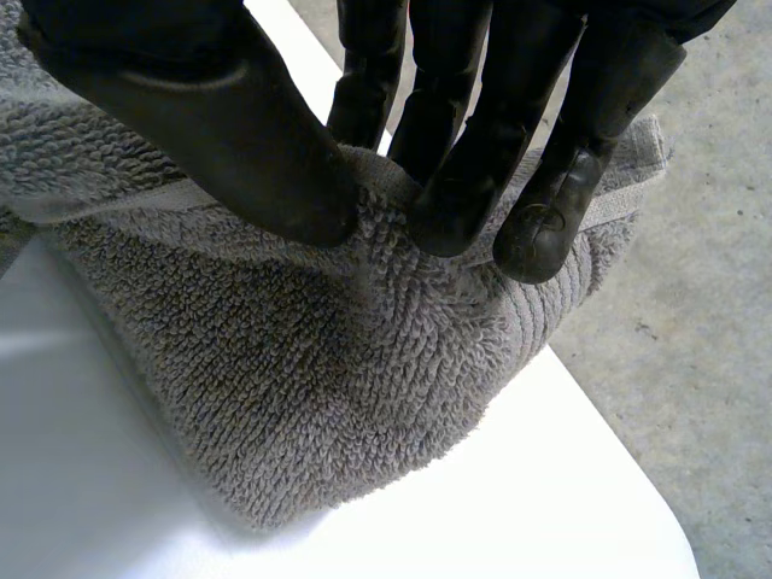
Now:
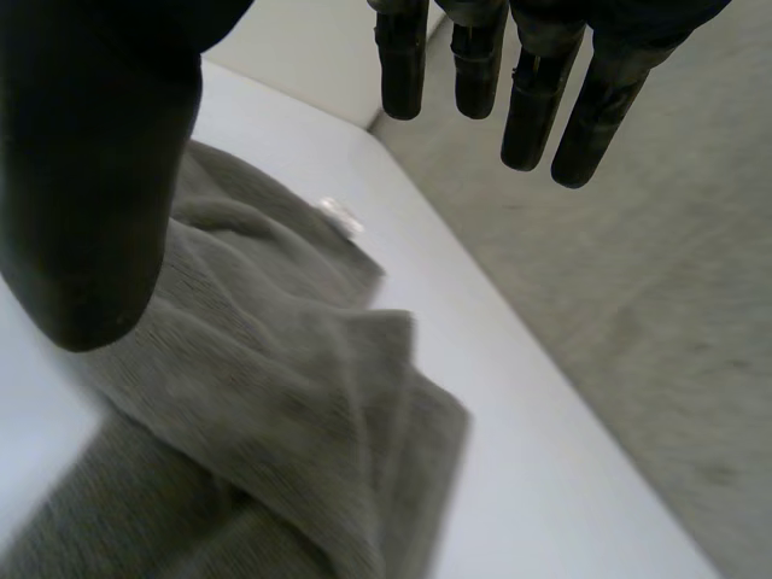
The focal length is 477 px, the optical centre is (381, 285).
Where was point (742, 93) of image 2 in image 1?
out of view
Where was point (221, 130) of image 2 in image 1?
out of view
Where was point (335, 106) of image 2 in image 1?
out of view
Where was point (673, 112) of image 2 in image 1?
out of view
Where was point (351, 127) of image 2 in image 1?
out of view
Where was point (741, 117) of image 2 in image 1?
out of view
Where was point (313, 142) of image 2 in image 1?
out of view
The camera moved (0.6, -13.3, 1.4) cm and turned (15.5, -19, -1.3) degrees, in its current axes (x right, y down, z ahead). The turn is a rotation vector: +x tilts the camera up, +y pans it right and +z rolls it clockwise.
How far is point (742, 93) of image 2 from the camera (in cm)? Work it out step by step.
Match in image 1: out of view, so can't triangulate
Estimated depth ≈ 53.5 cm
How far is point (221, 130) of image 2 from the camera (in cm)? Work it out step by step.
Match in image 1: out of view, so can't triangulate
Estimated depth ≈ 56.3 cm
